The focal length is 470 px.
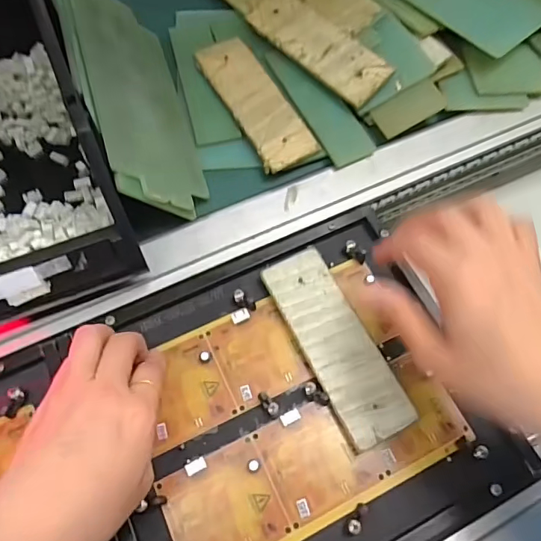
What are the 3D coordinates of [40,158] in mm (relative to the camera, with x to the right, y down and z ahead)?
(-194, -94, 394)

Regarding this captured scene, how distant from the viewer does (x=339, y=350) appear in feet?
1.113

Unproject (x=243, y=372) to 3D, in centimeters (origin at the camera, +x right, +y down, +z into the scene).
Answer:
(-2.0, 7.5, 34.6)

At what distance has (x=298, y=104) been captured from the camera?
1.397 ft

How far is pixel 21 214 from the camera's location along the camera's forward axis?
1.208 feet

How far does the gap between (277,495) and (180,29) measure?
419 millimetres

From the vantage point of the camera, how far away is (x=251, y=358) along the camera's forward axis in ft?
1.147

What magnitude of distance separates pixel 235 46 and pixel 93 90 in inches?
6.25

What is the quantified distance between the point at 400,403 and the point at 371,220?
153 millimetres

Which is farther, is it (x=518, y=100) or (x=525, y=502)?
(x=518, y=100)

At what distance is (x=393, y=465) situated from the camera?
32.2 centimetres

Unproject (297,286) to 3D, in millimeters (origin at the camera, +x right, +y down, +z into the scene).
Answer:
(21, 12, 362)

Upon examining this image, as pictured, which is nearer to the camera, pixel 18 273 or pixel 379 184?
pixel 18 273

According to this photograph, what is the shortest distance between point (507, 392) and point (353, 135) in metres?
0.267

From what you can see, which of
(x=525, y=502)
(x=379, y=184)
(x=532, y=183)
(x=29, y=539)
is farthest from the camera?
(x=532, y=183)

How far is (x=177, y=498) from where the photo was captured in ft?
1.014

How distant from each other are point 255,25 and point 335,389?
34.0 centimetres

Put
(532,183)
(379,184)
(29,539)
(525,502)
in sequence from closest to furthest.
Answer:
(29,539)
(525,502)
(379,184)
(532,183)

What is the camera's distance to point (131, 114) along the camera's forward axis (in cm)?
36.3

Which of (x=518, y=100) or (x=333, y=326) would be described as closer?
(x=333, y=326)

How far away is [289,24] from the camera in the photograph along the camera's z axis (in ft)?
1.427

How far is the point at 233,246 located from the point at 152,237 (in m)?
0.066

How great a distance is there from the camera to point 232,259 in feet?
1.245
